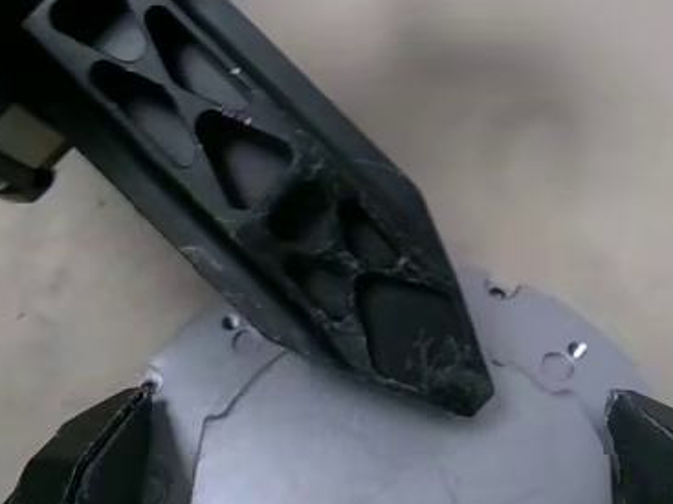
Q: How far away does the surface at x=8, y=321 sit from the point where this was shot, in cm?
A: 14.3 cm.
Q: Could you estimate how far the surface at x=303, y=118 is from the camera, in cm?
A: 8.8 cm.
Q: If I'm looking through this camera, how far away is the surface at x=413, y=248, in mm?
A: 95 mm.
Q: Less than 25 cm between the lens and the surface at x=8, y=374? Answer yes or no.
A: Yes.
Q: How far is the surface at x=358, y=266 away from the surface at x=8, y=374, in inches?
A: 3.2 in.
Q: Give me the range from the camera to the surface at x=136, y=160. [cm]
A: 9.1 cm.
